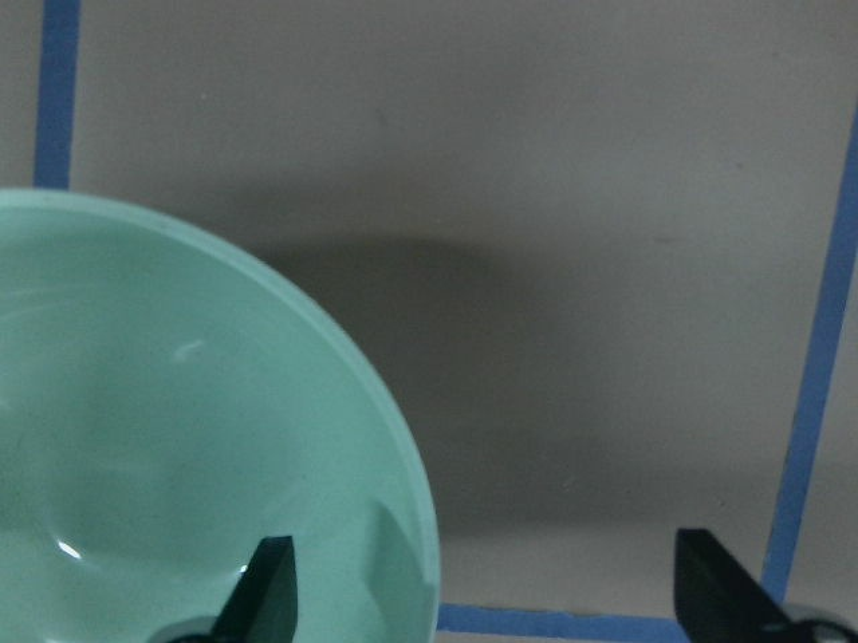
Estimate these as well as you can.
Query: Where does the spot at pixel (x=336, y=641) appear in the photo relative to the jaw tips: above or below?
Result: below
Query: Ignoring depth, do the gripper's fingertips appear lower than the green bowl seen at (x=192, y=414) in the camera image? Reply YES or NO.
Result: YES
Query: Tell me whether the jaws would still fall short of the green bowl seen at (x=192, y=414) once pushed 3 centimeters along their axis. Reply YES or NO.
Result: NO
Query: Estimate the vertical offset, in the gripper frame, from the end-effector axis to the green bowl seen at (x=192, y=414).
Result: 3.0 centimeters up
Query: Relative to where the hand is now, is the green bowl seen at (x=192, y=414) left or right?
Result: left
